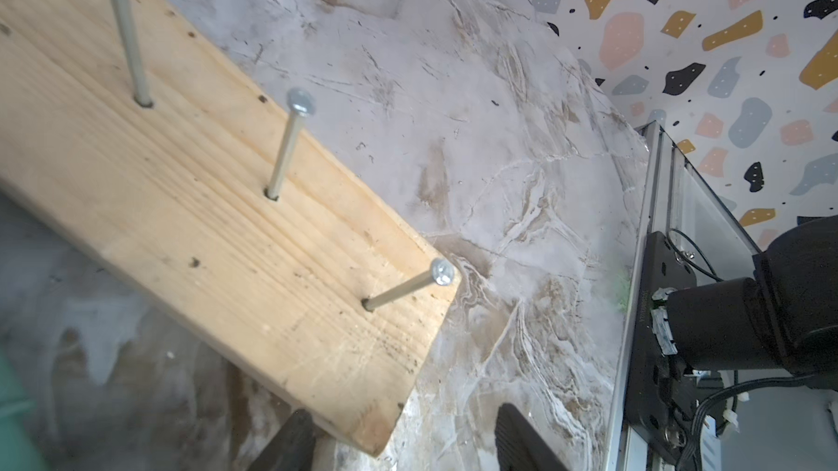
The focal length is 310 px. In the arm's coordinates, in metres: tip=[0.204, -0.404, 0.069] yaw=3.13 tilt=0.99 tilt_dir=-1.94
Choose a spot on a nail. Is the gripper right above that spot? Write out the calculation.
Nail: pixel (303, 110)
Spot straight below the gripper: (385, 419)
Offset right in the image ≈ -0.046 m
Offset up in the image ≈ 0.067 m
Image right, in the arm's axes = (cos(yaw), sin(yaw)) = (cos(3.13), sin(3.13)) = (-1.000, 0.012)
Image up, in the arm's axes = (-sin(yaw), cos(yaw)) = (-0.012, -1.000)
Move = offset right · image right + offset up · image up = -0.046 · (-1.000, 0.012) + 0.067 · (-0.012, -1.000) = (0.045, -0.068) m
New position = tip + move = (0.204, -0.404) + (0.045, -0.068) = (0.249, -0.472) m
Length of the move = √(0.045² + (-0.068)²) = 0.082 m
Lined up (within 0.02 m)? 0.082 ≥ 0.02, so no
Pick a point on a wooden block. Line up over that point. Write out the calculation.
Wooden block: pixel (141, 182)
Spot straight below the gripper: (385, 419)
Offset right in the image ≈ -0.085 m
Offset up in the image ≈ 0.063 m
Image right, in the arm's axes = (cos(yaw), sin(yaw)) = (cos(3.13), sin(3.13)) = (-1.000, 0.012)
Image up, in the arm's axes = (-sin(yaw), cos(yaw)) = (-0.012, -1.000)
Move = offset right · image right + offset up · image up = -0.085 · (-1.000, 0.012) + 0.063 · (-0.012, -1.000) = (0.084, -0.064) m
New position = tip + move = (0.204, -0.404) + (0.084, -0.064) = (0.288, -0.468) m
Length of the move = √(0.084² + (-0.064)²) = 0.106 m
Lined up before moving (within 0.02 m)? 0.106 ≥ 0.02, so no
